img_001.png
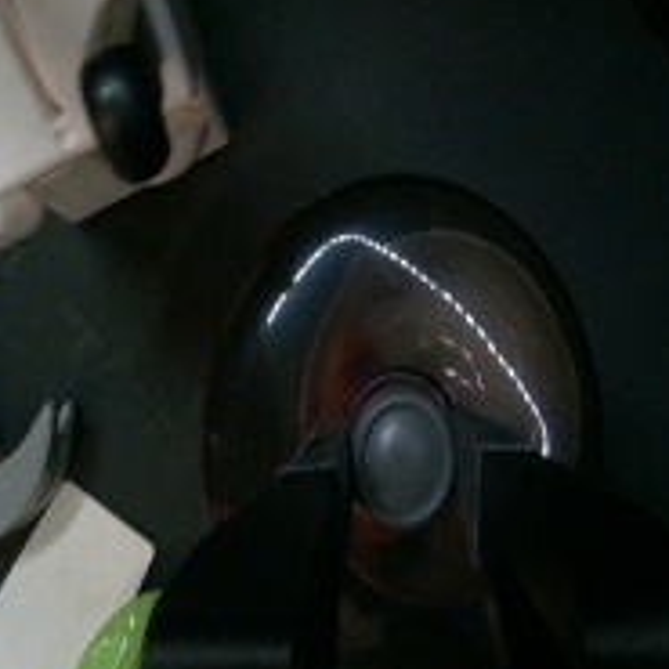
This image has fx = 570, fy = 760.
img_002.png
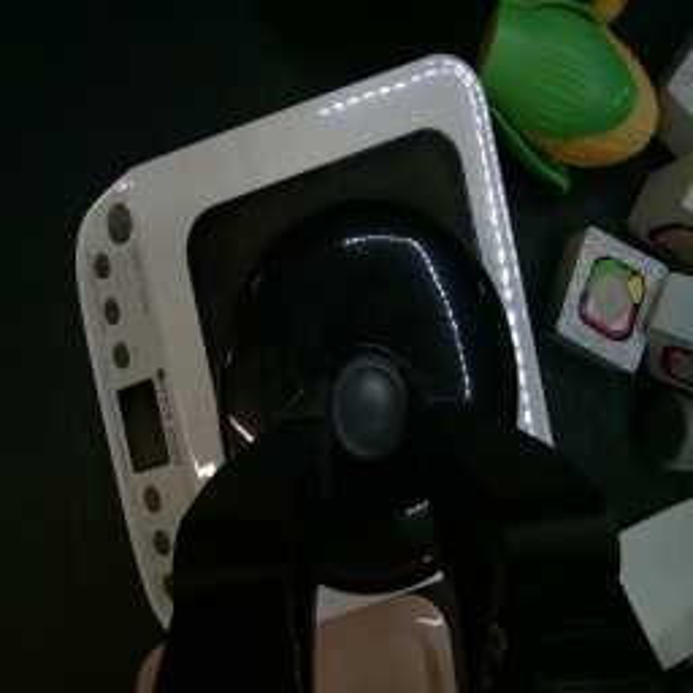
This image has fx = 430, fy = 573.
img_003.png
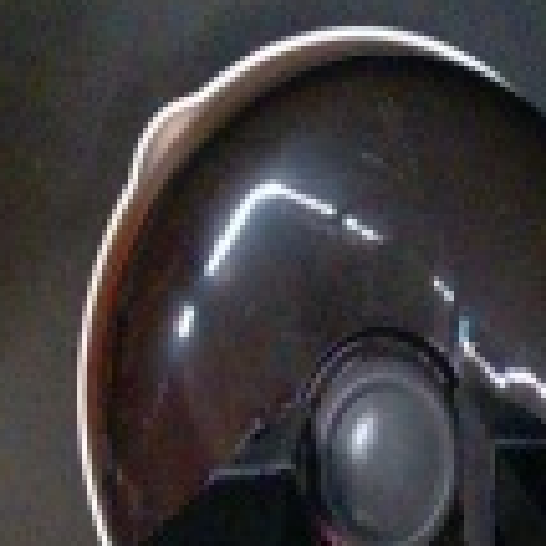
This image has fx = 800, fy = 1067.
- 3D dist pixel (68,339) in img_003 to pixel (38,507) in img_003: 31 millimetres.
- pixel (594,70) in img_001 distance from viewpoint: 260 millimetres.
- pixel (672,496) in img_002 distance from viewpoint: 208 millimetres.
